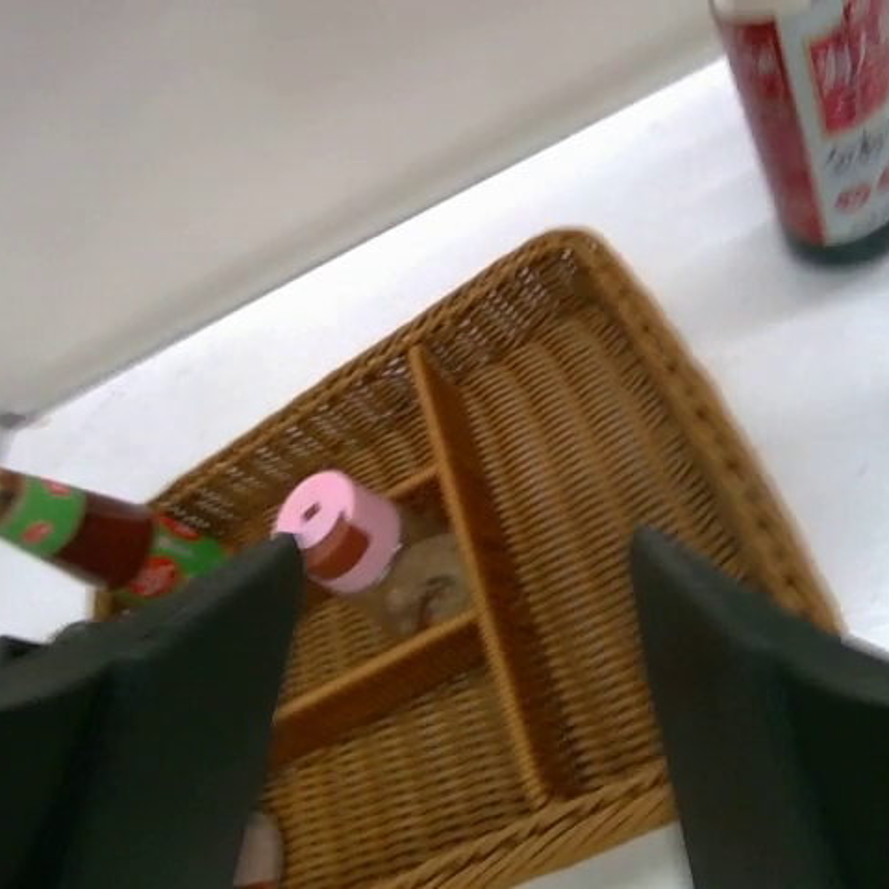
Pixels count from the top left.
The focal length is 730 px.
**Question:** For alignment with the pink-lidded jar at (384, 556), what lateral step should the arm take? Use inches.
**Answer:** 1.6 inches left, more or less.

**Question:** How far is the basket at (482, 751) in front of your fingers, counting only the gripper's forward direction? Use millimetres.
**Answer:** Still 32 millimetres.

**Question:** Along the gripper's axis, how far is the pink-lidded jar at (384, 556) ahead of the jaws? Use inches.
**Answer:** 3.6 inches forward.

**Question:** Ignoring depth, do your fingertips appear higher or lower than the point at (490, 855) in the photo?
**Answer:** In the photo, the fingertips appear higher than the point at (490, 855).

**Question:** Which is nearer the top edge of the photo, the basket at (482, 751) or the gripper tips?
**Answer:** The gripper tips are nearer the top of the photo than the basket at (482, 751).

